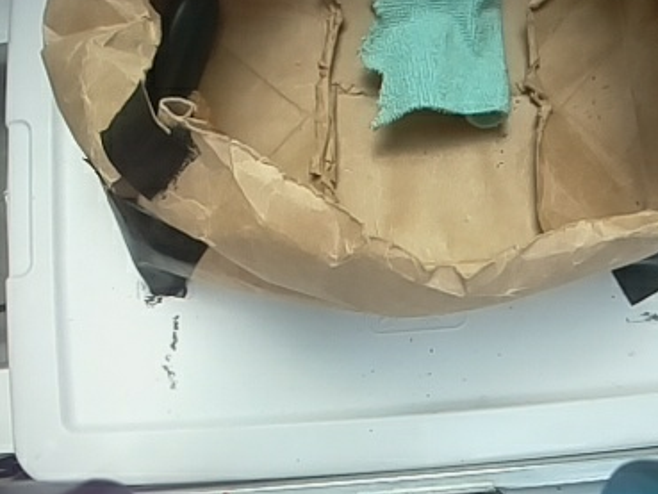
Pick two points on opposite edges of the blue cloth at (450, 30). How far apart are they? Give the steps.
Actual span ≈ 7.0 cm
Endpoints: (366, 35), (502, 28)
Apparent span = √((502 − 366)² + (35 − 28)²) = 136 px
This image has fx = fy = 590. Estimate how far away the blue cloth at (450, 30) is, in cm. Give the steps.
Depth = focal length × actual span / apparent span = 590 × 7.0 / 136 = 30.4 cm
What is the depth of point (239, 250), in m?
0.19
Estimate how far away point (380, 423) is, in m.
0.29
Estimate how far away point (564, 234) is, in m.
0.18
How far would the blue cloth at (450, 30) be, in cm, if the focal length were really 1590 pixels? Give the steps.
Depth = focal length × actual span / apparent span = 1590 × 7.0 / 136 = 81.8 cm
